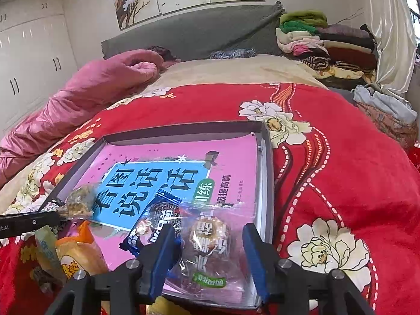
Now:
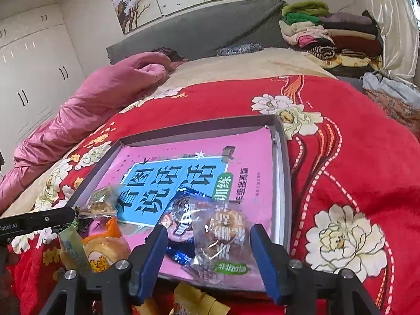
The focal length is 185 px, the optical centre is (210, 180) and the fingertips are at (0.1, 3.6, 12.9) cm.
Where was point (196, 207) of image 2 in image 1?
[173, 215]
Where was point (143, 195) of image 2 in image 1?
[121, 197]
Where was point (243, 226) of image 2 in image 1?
[224, 237]
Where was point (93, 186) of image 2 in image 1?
[72, 184]
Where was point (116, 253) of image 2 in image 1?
[87, 259]
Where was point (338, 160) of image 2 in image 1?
[325, 172]
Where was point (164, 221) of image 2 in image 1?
[139, 226]
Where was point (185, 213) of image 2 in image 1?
[162, 220]
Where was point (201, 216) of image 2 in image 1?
[179, 224]
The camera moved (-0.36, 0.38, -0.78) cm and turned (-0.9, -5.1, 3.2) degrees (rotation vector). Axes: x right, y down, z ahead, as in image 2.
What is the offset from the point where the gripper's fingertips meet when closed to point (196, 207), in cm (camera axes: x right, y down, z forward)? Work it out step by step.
In image 1: (173, 215)
Lens distortion: small
Corrected for the turn = (173, 215) rotated by (0.9, 5.1, -3.2) degrees = (192, 213)
Parallax in y = 213 − 207 = 6 px, too small to triangulate
Depth ≈ 15.5 cm
Right of the camera = (x − centre x) × depth / focal length = (196 − 210) × 15.5 / 185 = -1.2 cm
Down from the camera = (y − centre y) × depth / focal length = (207 − 180) × 15.5 / 185 = 2.3 cm
From the fingertips = (right, down, depth) − fingertips = (-1.2, 2.3, 15.5) − (0.1, 3.6, 12.9) = (-1.3, -1.3, 2.6) cm
Between the fingers? no
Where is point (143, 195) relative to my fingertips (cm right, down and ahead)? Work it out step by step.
In image 1: (121, 197)
Lens distortion: small
Corrected for the turn = (121, 197) rotated by (0.9, 5.1, -3.2) degrees = (142, 198)
Parallax in y = 198 − 195 = 3 px, too small to triangulate
Depth ≈ 23.1 cm
Right of the camera ≈ -8.7 cm
Down from the camera ≈ 2.0 cm
From the fingertips = (right, down, depth) − fingertips = (-8.7, 2.0, 23.1) − (0.1, 3.6, 12.9) = (-8.8, -1.6, 10.2) cm
Between the fingers? no
